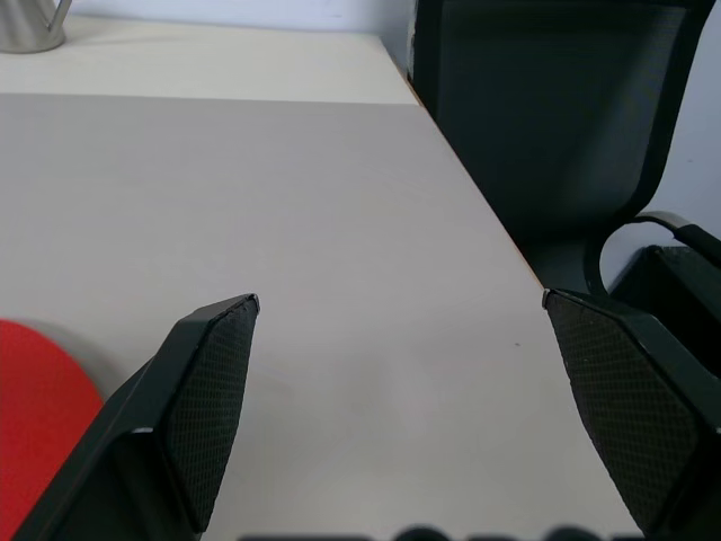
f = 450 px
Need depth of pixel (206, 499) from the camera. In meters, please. 0.07 meters
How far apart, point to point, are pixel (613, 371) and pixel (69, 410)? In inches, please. 8 inches
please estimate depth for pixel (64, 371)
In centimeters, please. 20 centimeters
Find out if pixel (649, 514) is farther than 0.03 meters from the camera yes
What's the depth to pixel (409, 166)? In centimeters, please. 39 centimeters
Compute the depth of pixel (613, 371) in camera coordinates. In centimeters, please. 8 centimeters
